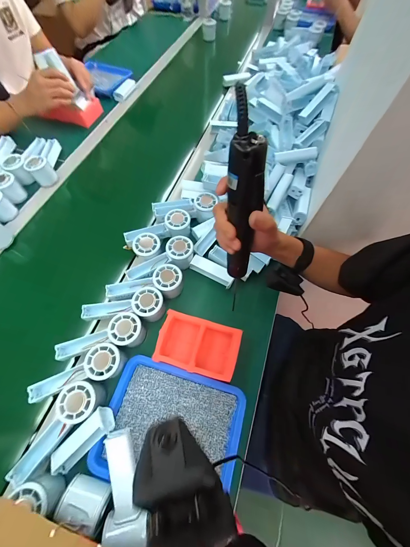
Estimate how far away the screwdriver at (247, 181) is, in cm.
26.4
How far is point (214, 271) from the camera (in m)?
0.474
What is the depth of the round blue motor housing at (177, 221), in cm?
51.3
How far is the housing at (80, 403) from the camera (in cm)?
35.9
